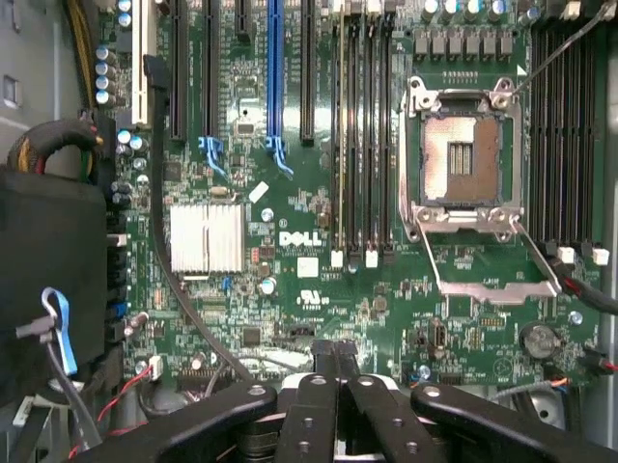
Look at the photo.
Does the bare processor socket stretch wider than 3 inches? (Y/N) N
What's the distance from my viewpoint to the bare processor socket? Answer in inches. 9.3
